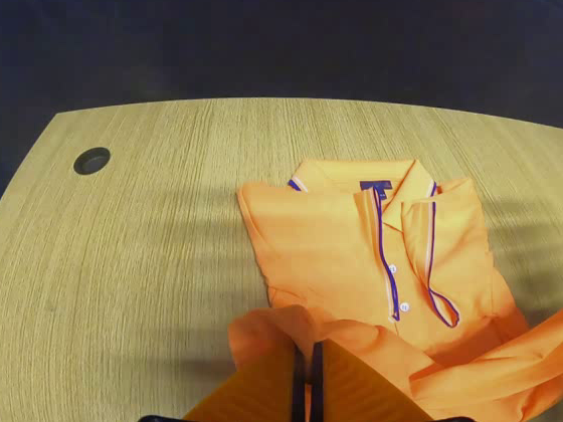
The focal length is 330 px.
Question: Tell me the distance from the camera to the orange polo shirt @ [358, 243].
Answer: 31.5 centimeters

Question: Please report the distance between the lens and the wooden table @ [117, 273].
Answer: 28.7 centimeters

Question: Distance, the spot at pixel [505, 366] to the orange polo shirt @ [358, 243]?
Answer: 19.4 centimeters

